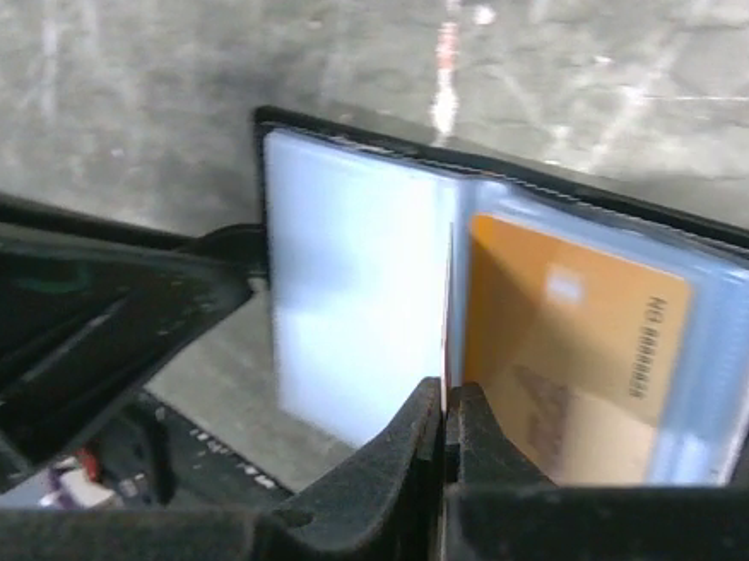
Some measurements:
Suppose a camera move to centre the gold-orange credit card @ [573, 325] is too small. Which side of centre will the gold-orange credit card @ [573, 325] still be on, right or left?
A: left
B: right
B
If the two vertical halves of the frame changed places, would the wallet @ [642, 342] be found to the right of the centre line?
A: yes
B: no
B
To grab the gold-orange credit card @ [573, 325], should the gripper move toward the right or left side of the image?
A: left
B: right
B
